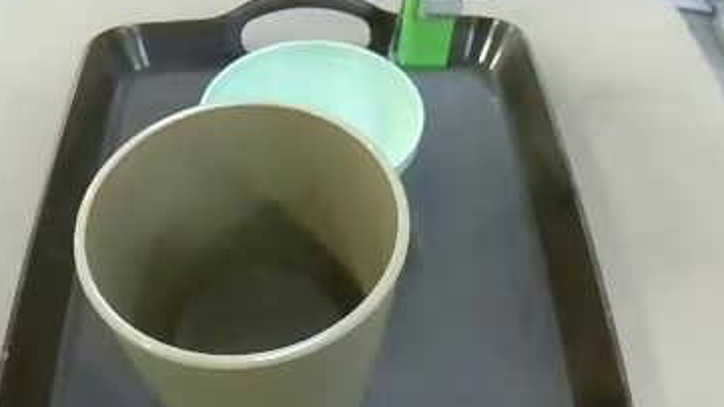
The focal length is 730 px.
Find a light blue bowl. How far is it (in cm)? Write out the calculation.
Pixel: (343, 83)
Opposite edges: (235, 60), (421, 124)
Apparent span = √((421 − 235)² + (124 − 60)²) = 197 px
Real span ≈ 10.5 cm
Distance from the camera = focal length × real span ÷ apparent span = 730 × 10.5 ÷ 197 = 38.9 cm
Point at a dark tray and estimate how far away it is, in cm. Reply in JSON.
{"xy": [500, 405], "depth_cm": 32.9}
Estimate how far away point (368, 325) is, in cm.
18.2
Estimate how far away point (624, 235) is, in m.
0.386
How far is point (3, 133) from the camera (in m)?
0.448
